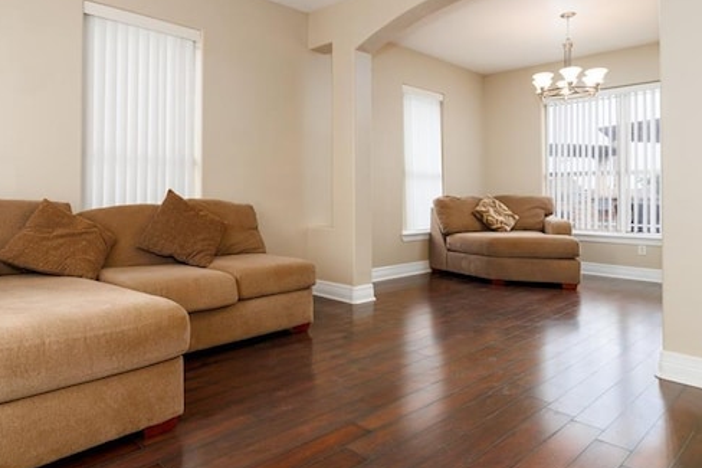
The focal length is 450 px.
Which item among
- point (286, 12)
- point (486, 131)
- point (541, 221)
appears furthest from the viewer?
point (486, 131)

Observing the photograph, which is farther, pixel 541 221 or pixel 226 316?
pixel 541 221

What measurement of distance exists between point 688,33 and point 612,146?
4160mm

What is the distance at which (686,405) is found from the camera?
2.29m

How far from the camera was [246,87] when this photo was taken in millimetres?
4092

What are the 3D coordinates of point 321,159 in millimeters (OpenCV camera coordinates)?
(-337, -830, 4874)

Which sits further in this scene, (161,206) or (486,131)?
(486,131)

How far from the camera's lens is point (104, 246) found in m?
2.71

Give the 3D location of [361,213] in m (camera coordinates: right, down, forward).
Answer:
(0.09, -0.20, 4.31)

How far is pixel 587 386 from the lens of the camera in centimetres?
247

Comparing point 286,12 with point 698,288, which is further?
point 286,12

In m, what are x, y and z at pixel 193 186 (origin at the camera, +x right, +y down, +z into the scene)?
(-1.39, -0.42, 3.79)

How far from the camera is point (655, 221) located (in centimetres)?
596

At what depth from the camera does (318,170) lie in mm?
4848

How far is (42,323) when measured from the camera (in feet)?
4.87

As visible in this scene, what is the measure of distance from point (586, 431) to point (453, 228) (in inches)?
159

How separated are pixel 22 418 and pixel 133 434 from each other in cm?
49

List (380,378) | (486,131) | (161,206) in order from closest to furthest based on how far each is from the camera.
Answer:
1. (380,378)
2. (161,206)
3. (486,131)

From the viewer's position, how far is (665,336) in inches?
105

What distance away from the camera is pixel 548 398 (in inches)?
91.1

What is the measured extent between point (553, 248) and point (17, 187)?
16.4ft

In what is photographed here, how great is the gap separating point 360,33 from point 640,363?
11.0ft

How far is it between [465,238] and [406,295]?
4.63ft
